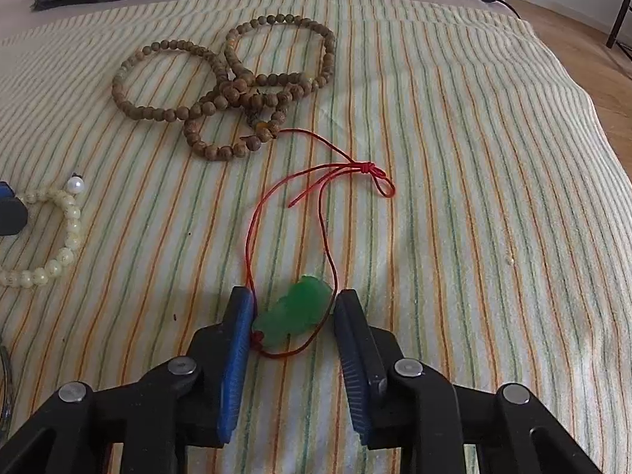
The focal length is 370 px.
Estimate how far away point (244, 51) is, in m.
0.22
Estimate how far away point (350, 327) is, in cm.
9.5
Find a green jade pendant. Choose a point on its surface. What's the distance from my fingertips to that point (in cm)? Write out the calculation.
Where the fingertips would meet: at (290, 303), depth ≈ 12.9 cm
Green jade pendant: at (295, 310), depth ≈ 12.1 cm
Forward = object depth - fingertip depth = 12.1 - 12.9 = -0.8 cm
Right of the fingertips ≈ 0.2 cm
Down from the fingertips ≈ 0.0 cm
Distance = √(forward² + right² + down²) = √((-0.8)² + 0.2² + 0.0²) = 0.8 cm
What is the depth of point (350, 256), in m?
0.14
